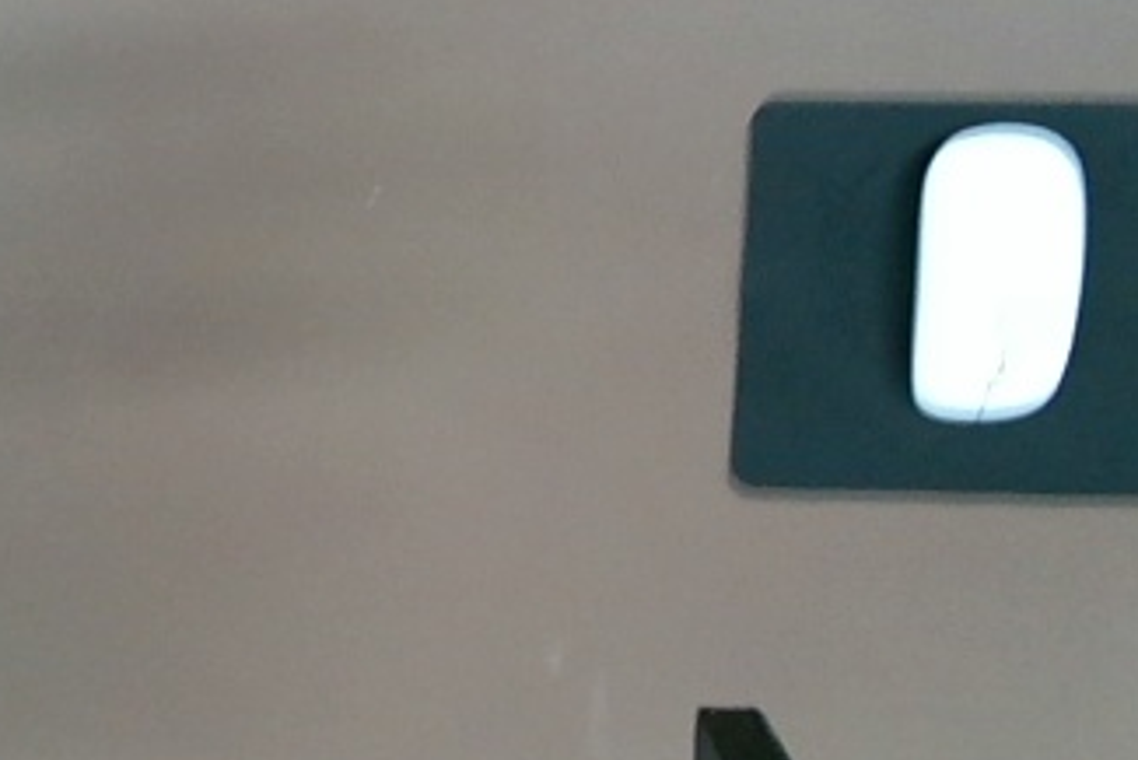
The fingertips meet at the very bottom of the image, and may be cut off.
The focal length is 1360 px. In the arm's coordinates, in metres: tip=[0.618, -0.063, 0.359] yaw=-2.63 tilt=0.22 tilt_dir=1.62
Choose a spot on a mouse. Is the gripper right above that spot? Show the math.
Mouse: at (996, 274)
Going straight down, the gripper lands at: (450, 119)
Error right in the image ≈ 0.203 m
Error up in the image ≈ -0.057 m
Image right, in the arm's axes = (cos(yaw), sin(yaw)) = (cos(-2.63), sin(-2.63)) = (-0.872, -0.490)
Image up, in the arm's axes = (-sin(yaw), cos(yaw)) = (0.490, -0.872)
Move = error right × image right + error up × image up = 0.203 × (-0.872, -0.490) + (-0.057) × (0.490, -0.872) = (-0.205, -0.050) m
Goal = tip + move = (0.618, -0.063) + (-0.205, -0.050) = (0.413, -0.113) m
Distance to move = √((-0.205)² + (-0.050)²) = 0.211 m
Lined up (within 0.02 m)? 0.211 ≥ 0.02, so no
